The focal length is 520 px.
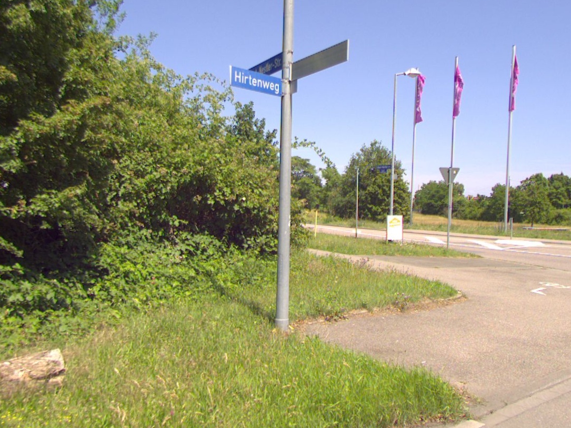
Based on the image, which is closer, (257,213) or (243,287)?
(243,287)

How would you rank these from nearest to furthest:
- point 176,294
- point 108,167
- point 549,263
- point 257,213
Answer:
point 176,294, point 108,167, point 257,213, point 549,263

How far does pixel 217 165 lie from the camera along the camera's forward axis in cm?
1127

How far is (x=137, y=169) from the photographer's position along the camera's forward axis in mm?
11164

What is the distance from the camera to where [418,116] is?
132ft

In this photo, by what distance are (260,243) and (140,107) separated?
4803mm

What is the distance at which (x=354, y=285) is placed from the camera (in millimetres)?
8446

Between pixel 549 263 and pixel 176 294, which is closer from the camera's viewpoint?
pixel 176 294

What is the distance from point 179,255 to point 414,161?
107ft

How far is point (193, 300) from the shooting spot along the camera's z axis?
25.0 ft

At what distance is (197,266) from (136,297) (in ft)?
6.31

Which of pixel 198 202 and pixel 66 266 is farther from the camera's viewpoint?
pixel 198 202

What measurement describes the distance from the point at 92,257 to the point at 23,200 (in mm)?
1981

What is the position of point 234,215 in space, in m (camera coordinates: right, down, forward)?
(-1.15, 0.03, 11.56)

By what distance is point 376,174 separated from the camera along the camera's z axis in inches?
3116

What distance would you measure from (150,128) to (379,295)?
279 inches

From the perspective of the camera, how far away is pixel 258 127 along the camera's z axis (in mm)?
28048

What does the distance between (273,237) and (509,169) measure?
28135 mm

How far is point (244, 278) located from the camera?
9183 millimetres

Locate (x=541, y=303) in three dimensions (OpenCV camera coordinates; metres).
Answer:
(4.12, 1.39, 8.67)

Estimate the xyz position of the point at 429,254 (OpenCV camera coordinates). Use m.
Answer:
(4.70, 1.29, 17.53)

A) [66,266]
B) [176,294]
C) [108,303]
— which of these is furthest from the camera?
[66,266]

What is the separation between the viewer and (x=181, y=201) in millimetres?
11451
